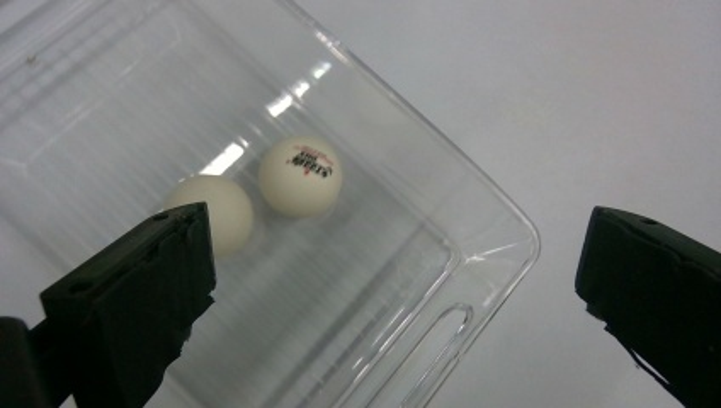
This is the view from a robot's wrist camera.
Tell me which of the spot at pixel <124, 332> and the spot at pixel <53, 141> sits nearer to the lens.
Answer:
the spot at pixel <124, 332>
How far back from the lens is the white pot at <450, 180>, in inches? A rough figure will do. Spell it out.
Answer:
not in the image
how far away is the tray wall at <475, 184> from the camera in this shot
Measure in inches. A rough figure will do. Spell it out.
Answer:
nine inches
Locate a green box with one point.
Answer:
not in frame
